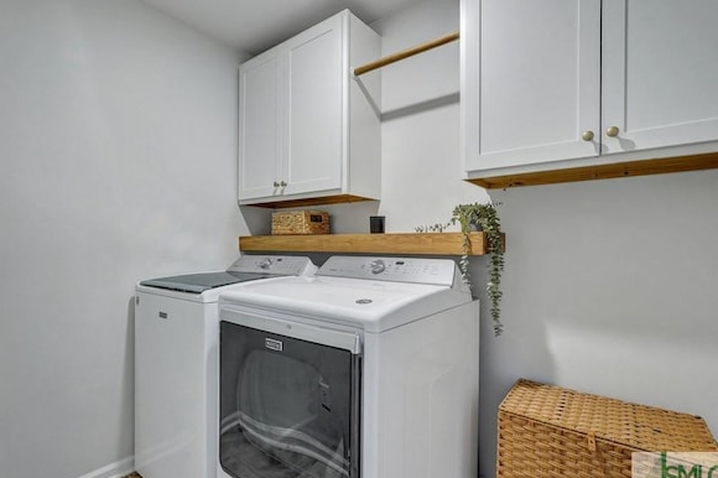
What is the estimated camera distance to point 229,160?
2.42m

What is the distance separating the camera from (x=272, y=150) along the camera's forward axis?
2214 mm

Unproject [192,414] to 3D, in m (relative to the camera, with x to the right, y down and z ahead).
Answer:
(-0.71, 0.75, 1.58)

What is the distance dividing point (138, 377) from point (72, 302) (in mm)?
488

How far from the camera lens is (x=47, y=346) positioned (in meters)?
1.68

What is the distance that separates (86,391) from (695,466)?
2400mm

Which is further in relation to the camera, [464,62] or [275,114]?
[275,114]

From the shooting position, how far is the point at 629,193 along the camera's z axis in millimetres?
1388

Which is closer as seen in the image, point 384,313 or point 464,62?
point 384,313

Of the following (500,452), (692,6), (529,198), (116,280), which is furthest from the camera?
(116,280)

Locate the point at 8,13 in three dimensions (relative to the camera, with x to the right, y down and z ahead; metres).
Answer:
(-1.47, -0.95, 1.57)

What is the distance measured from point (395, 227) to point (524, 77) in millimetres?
970

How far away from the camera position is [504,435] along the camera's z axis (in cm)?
135

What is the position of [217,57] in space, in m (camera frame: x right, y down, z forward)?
(-0.89, -1.14, 2.33)

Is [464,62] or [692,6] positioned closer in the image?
[692,6]

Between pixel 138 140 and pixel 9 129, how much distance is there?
50 cm

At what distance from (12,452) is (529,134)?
8.02ft

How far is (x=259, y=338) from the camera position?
138 cm

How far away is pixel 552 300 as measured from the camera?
5.12 ft

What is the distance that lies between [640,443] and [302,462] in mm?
1067

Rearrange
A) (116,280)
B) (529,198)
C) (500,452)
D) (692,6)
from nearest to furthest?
(692,6) < (500,452) < (529,198) < (116,280)

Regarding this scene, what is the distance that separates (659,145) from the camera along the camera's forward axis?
105cm

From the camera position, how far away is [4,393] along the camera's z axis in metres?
1.56
